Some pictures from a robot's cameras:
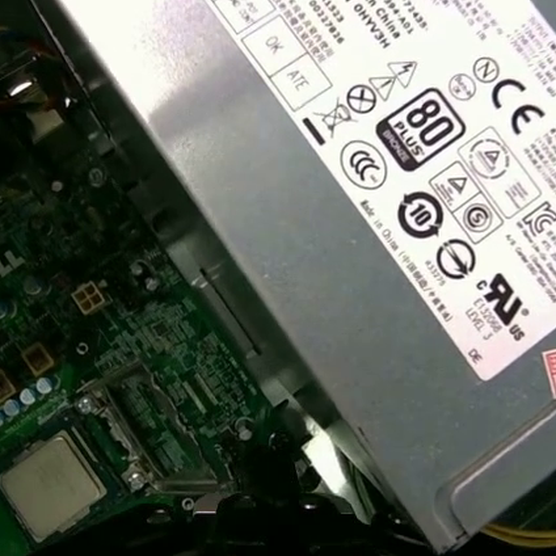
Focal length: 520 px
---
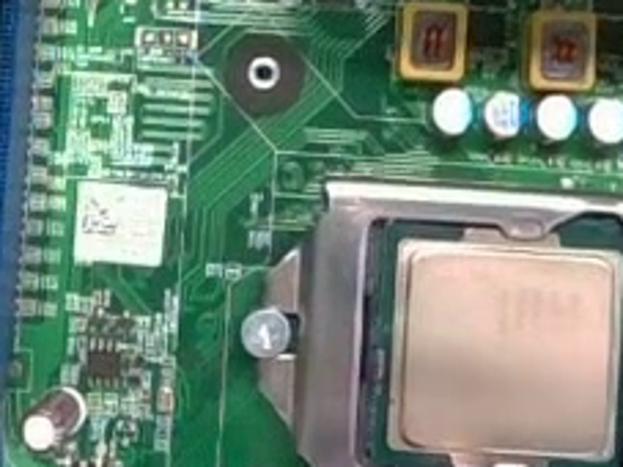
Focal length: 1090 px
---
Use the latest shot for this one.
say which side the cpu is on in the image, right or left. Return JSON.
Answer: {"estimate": "right"}
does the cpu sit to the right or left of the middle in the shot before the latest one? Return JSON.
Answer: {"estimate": "left"}
